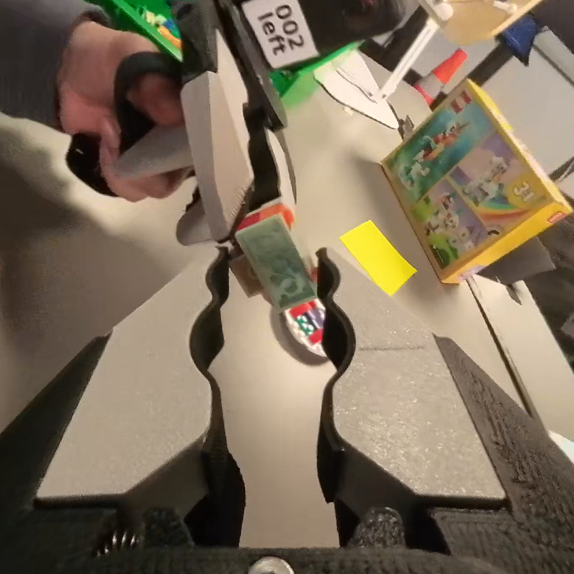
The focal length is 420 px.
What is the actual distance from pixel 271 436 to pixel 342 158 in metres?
0.380

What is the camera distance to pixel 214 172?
0.141 meters

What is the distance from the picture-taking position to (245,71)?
204 millimetres

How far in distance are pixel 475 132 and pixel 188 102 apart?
430 millimetres

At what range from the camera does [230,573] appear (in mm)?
51

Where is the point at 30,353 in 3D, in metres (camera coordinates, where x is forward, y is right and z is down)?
(0.207, -0.129, 0.033)

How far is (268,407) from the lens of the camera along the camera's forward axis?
273 mm

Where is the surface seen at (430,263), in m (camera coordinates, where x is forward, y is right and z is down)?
(0.519, 0.171, -0.028)

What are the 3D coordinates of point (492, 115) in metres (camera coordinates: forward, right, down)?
(0.476, 0.223, -0.188)

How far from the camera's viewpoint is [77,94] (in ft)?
0.712

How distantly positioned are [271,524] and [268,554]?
0.206 meters

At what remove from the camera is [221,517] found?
219mm

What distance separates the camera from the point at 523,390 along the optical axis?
0.481m

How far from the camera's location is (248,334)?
0.296m

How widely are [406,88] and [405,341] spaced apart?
0.929 m

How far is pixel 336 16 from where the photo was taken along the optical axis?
22.1cm
